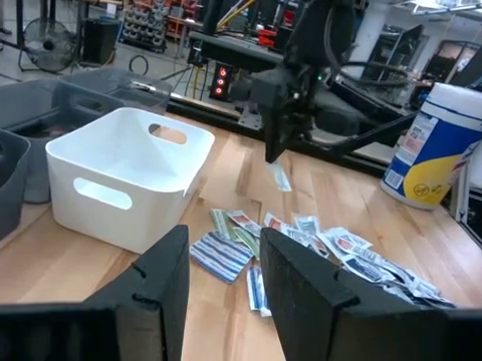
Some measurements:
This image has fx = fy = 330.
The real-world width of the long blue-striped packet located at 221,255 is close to 5.8 cm.
